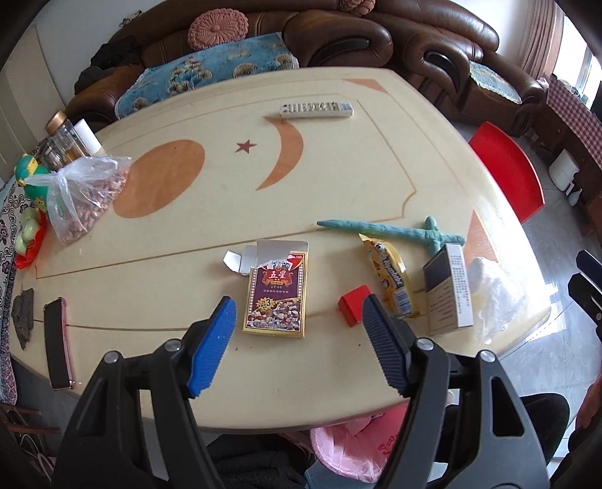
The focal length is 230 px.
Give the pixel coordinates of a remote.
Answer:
[316, 110]

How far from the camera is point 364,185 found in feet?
1.039

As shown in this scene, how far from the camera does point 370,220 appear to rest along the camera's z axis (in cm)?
28.9

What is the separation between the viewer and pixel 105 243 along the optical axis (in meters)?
0.289

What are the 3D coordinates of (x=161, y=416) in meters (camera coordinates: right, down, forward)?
(-0.039, 0.049, 0.042)

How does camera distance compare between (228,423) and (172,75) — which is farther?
(172,75)

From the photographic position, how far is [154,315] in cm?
23.6

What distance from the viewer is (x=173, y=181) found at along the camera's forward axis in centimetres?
34.0

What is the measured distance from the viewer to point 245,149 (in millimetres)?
366

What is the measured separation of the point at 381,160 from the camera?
0.343 metres

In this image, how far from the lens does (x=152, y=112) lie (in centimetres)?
49.7

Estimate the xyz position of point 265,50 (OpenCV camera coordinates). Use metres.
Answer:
(-0.169, -0.903, 0.798)

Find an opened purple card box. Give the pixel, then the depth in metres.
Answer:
(276, 291), 0.227 metres

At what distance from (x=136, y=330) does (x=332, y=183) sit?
0.336 metres

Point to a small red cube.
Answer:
(353, 310)

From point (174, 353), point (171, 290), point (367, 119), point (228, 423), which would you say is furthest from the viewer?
point (367, 119)

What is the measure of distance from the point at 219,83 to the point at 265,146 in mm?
396

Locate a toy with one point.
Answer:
(32,176)

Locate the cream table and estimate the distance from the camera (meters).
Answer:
[338, 169], 0.333 meters

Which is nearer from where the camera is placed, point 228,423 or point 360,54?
point 228,423

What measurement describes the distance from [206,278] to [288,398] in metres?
0.164

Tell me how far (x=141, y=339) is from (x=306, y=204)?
281mm

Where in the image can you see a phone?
(56,344)
